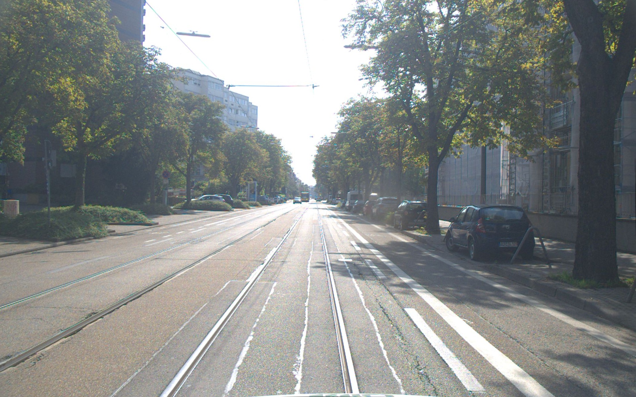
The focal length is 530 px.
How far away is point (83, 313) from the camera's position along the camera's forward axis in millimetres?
6925

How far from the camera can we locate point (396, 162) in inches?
1399

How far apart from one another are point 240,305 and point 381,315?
2.06 meters

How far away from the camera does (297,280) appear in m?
10.1

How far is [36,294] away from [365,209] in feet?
135

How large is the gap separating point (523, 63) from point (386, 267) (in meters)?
5.54

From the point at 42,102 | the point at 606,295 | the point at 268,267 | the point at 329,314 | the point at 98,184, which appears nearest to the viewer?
the point at 329,314

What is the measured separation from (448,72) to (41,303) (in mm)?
17007

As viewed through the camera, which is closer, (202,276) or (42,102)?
(202,276)

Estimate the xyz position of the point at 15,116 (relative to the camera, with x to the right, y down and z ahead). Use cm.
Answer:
(-1127, -274, 1961)

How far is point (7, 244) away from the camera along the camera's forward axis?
16219 millimetres

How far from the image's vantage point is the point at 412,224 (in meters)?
27.5

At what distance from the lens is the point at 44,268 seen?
11.3 m

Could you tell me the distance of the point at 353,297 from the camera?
329 inches

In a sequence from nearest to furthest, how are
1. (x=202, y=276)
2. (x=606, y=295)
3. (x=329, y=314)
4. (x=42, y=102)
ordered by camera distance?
1. (x=329, y=314)
2. (x=606, y=295)
3. (x=202, y=276)
4. (x=42, y=102)

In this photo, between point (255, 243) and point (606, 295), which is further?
point (255, 243)

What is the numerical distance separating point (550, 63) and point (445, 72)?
940cm

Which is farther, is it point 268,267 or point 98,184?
point 98,184

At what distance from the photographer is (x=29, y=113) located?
23557 mm

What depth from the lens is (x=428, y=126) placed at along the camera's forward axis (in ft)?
82.0

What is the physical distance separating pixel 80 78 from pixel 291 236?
30.8ft

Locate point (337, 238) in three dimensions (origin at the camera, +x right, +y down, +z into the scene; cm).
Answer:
(56, 159, 2078)

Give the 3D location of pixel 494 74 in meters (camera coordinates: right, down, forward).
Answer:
(6.50, -4.39, 20.37)
